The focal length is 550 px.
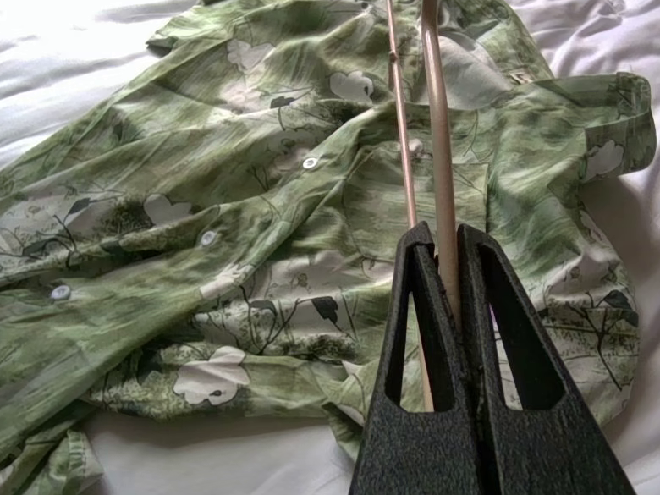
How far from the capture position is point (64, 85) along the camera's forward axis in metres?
0.571

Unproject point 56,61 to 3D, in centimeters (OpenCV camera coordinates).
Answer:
(-27.0, -18.6, 59.3)

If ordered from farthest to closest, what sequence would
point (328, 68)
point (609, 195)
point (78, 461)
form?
point (328, 68)
point (609, 195)
point (78, 461)

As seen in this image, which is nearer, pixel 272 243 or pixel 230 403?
pixel 230 403

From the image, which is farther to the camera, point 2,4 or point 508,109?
point 2,4

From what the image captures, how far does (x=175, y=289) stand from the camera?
415 mm

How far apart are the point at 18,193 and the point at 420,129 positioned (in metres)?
0.332

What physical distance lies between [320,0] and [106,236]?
0.994 ft

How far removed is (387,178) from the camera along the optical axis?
44.7cm

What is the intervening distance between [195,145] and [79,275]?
0.445 feet

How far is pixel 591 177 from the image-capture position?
0.375m

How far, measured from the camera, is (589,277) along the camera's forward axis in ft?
1.107

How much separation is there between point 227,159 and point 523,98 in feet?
0.807

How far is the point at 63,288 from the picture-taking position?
0.417 meters

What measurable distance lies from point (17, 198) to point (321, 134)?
24.8cm

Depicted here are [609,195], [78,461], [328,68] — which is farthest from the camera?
[328,68]

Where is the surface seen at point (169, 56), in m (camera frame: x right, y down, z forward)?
(-0.146, -0.178, 0.539)

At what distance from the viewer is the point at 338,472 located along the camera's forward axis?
1.112 ft

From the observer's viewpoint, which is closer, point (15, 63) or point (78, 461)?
point (78, 461)

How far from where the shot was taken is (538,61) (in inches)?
19.82

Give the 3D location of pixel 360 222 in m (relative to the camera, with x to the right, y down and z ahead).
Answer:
(0.025, -0.019, 0.430)

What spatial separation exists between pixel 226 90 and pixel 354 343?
289mm

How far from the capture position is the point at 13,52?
613 millimetres
